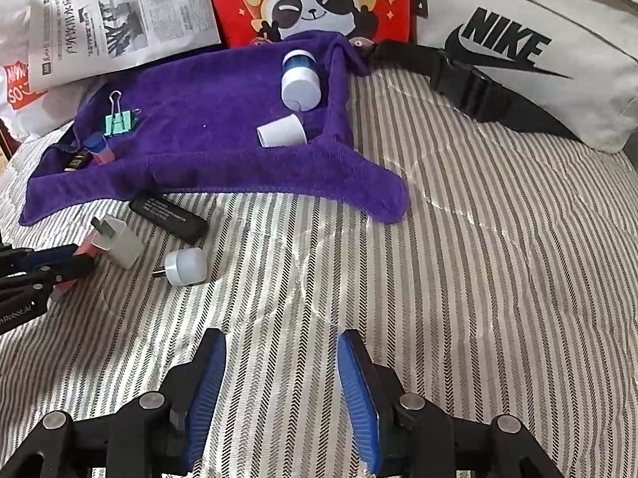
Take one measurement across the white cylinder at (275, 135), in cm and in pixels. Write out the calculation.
Physical size ≈ 3.4 cm
Edge pixels: (259, 141), (303, 127)
Size in the image = √((303 - 259)² + (141 - 127)²) = 46 px
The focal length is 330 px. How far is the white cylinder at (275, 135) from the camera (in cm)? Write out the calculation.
Depth = focal length × physical size / size in the image = 330 × 3.4 / 46 = 24.4 cm
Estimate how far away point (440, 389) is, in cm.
14.7
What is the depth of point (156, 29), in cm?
33.0
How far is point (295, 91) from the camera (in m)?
0.273
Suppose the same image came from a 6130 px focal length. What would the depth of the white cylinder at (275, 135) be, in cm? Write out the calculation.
Depth = focal length × physical size / size in the image = 6130 × 3.4 / 46 = 453.1 cm
